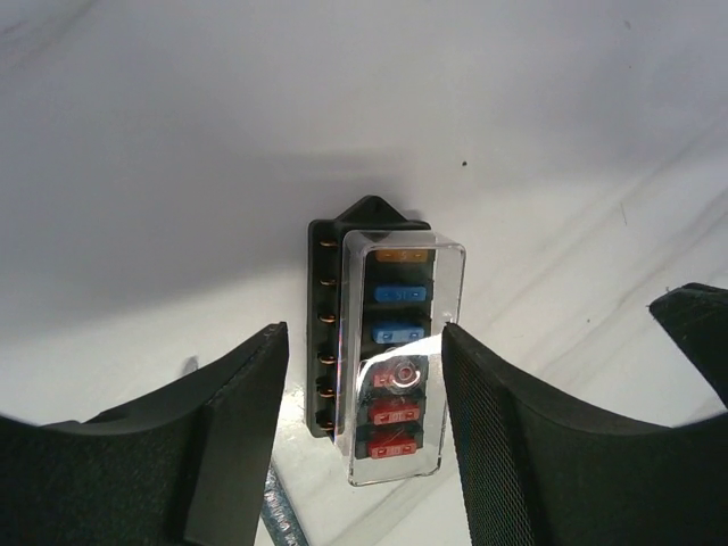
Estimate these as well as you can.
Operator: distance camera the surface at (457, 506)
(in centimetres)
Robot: 24.2 centimetres
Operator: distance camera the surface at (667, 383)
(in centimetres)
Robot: 27.7 centimetres
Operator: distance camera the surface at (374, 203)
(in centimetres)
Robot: 18.5 centimetres
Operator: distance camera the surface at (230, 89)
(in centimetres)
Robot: 16.3 centimetres
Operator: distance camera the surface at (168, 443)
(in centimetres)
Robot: 6.6 centimetres
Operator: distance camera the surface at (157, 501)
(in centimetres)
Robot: 6.4 centimetres
